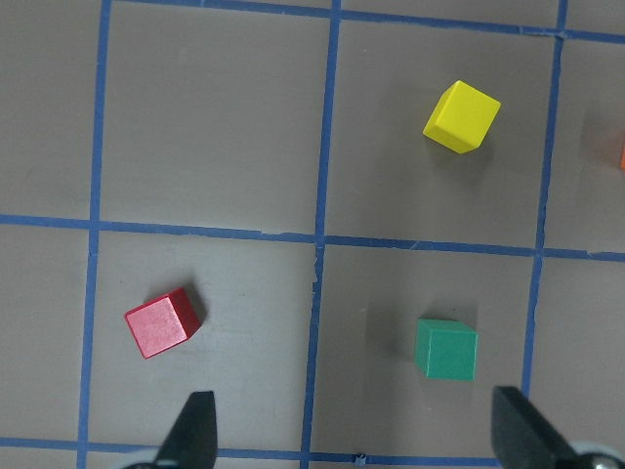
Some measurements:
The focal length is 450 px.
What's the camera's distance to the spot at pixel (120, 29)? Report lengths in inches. The camera is 18.4 inches from the spot at pixel (120, 29).
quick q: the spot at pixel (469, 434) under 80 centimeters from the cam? Yes.
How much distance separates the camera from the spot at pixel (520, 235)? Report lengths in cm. 49.5 centimeters from the camera.
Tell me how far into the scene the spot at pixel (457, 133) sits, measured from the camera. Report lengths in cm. About 43.6 centimeters from the camera.
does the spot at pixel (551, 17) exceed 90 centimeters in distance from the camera No.
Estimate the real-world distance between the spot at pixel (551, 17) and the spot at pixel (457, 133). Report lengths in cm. Roughly 18.6 centimeters in a straight line.
